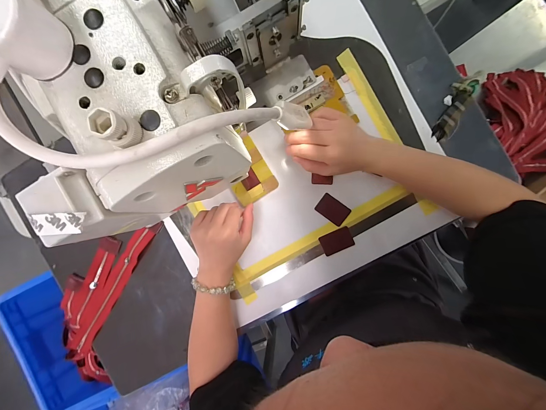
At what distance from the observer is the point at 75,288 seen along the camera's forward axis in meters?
0.43

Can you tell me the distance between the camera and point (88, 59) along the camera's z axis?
15.1 cm

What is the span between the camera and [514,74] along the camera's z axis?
643 mm

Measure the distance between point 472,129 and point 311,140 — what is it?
30.5 centimetres

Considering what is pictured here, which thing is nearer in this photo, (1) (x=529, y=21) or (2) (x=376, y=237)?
(2) (x=376, y=237)

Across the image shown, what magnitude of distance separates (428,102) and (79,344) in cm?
74.3

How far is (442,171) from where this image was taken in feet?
1.11

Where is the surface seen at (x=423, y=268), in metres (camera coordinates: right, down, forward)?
(0.333, 0.141, 0.529)

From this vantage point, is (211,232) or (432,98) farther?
(432,98)

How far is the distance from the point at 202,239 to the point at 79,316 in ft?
1.04

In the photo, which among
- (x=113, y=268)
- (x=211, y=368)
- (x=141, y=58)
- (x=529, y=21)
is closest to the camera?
(x=141, y=58)

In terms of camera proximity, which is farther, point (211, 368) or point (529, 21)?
point (529, 21)

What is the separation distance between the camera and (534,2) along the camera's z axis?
65.2cm

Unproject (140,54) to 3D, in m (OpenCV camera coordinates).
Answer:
(-0.083, -0.094, 0.150)

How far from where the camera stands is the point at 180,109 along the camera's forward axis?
0.15 metres

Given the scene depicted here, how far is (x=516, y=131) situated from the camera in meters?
0.56

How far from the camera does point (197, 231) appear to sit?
0.33 meters

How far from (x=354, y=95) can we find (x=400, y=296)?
37.9cm

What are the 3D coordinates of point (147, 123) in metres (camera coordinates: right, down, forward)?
(-0.079, -0.051, 0.150)

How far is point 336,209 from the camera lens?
1.314 ft

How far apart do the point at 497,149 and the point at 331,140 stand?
0.958ft

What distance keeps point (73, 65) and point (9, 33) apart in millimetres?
29

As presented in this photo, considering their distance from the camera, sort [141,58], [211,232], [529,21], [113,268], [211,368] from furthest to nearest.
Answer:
[529,21], [113,268], [211,368], [211,232], [141,58]
